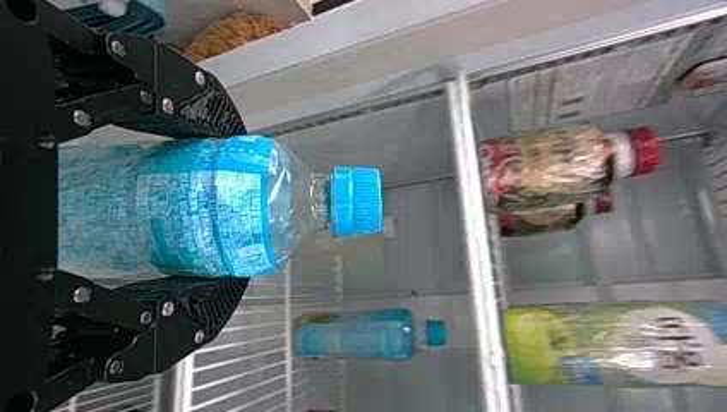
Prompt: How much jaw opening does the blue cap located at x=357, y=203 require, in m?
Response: 0.023 m.

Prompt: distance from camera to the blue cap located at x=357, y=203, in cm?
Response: 17.2 cm.

